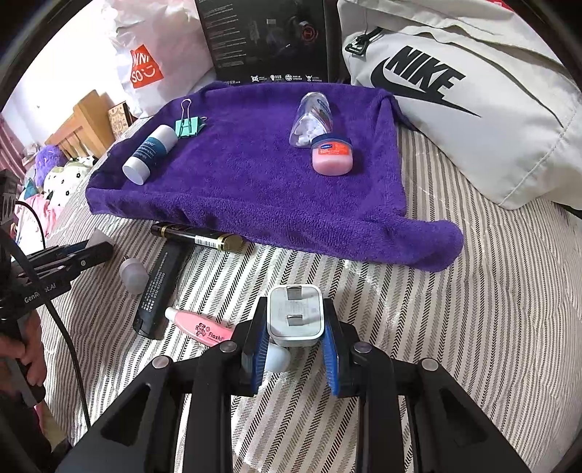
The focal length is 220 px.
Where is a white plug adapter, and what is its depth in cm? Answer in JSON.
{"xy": [294, 306], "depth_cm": 10.5}
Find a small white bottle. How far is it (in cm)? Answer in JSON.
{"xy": [138, 168], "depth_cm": 19.0}
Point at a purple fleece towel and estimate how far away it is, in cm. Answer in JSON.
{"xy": [237, 178], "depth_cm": 19.1}
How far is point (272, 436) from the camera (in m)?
0.10
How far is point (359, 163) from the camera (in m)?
0.18
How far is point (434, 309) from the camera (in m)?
0.12
